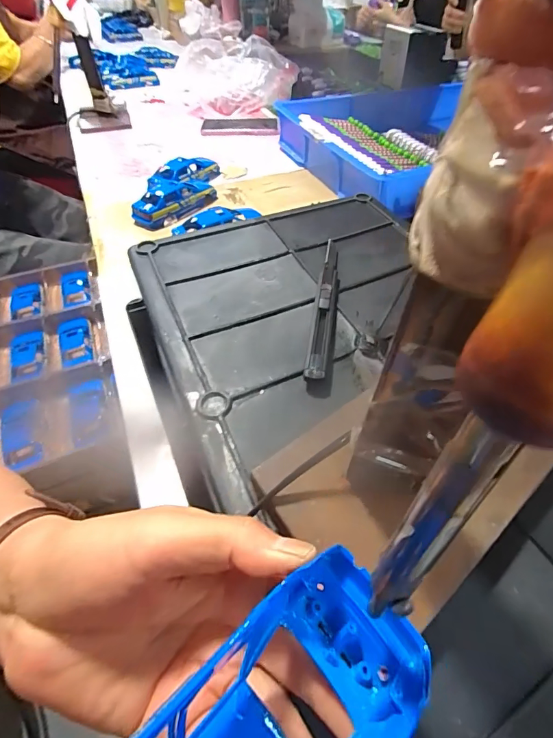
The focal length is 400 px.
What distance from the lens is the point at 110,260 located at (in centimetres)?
54.0

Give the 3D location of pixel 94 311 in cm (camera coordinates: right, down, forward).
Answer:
(-33.3, -11.8, 77.4)

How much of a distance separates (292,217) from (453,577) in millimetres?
343

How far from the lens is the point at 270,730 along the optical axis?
13.7 cm

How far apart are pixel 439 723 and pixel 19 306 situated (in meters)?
0.895

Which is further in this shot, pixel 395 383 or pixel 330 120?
pixel 330 120

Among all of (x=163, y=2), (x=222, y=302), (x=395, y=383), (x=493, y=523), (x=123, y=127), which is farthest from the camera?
(x=163, y=2)

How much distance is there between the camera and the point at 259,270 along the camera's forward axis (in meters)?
0.354

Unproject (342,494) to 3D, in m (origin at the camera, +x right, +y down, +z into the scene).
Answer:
(0.035, 0.061, 0.209)

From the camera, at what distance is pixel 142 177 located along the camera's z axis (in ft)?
2.245

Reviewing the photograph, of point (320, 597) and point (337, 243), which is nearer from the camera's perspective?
point (320, 597)

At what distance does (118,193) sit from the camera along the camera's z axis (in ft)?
2.118

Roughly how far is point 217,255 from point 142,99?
0.883 meters

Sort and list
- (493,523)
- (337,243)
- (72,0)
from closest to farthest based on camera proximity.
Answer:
(493,523) < (337,243) < (72,0)

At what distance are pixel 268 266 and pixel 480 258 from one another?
0.308m

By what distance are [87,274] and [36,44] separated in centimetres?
74.6

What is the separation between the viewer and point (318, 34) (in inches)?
44.68

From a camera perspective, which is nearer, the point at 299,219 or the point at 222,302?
the point at 222,302

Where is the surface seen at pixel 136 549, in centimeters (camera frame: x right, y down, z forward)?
(-4.7, 5.9, 15.4)

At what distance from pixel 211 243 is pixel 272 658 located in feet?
1.048

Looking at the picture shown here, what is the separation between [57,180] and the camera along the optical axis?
129.8 cm

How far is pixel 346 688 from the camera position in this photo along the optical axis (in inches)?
5.82

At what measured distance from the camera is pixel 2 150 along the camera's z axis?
4.027ft
